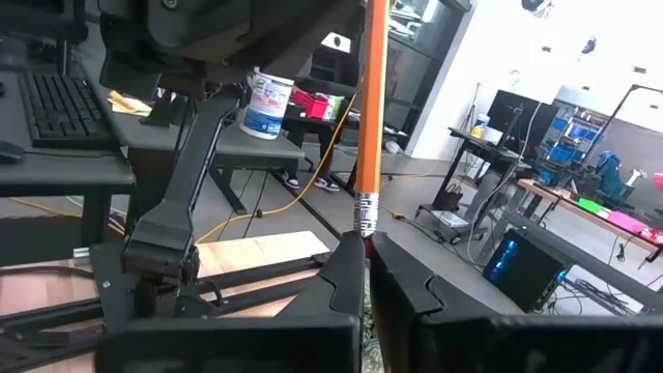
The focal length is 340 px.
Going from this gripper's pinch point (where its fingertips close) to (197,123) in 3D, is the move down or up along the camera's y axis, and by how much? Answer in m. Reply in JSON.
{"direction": "up", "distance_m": 0.101}

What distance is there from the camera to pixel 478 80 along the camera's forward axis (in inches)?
186.19

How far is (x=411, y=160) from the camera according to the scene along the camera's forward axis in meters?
5.08

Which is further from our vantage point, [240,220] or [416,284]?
[240,220]

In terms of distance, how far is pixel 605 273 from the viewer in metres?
2.03

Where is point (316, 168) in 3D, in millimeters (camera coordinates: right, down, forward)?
(-208, -188, 3264)

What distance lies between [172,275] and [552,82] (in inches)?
180.91

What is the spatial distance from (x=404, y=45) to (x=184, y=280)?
4.50m

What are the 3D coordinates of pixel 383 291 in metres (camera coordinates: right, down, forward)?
(0.011, 0.025, 0.081)

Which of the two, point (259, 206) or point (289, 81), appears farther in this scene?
point (259, 206)

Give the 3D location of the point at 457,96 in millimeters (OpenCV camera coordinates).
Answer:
(1701, -1296, 4787)

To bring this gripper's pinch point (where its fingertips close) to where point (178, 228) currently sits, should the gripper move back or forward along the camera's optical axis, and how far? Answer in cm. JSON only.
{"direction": "forward", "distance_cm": 30.1}

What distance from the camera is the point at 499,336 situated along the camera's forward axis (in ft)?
0.12

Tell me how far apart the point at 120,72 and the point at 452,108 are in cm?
509.3

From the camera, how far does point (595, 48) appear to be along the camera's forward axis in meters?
3.67

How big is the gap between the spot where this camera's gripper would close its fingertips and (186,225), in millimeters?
366

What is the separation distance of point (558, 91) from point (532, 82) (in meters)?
0.30

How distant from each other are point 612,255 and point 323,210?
2.04 m

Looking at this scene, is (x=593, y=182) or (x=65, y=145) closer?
(x=65, y=145)

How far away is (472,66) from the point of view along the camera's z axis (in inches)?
182.00

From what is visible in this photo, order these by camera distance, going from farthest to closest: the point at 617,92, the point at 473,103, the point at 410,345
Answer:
1. the point at 473,103
2. the point at 617,92
3. the point at 410,345

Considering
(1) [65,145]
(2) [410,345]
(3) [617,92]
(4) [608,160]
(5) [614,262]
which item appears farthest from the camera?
(3) [617,92]

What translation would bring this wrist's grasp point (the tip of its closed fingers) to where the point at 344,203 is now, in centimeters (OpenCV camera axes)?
(5.0, 12.7, 301.4)

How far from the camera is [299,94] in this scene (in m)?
2.37

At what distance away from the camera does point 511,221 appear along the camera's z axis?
2540 mm

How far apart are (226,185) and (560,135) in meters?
3.40

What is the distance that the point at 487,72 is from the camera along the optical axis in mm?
4674
